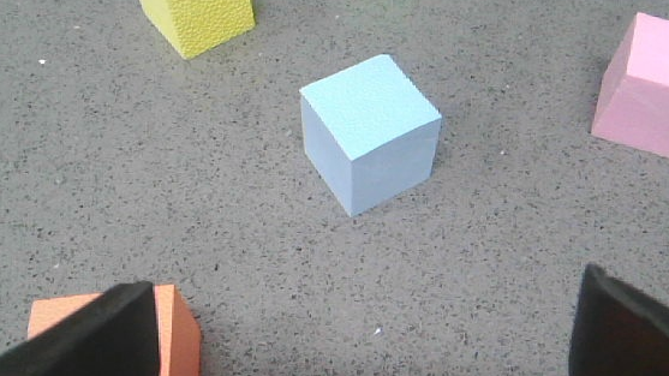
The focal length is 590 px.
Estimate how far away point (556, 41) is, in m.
0.448
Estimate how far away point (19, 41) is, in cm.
43.2
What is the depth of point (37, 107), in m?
0.399
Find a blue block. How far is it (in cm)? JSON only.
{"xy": [370, 126], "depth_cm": 32.0}
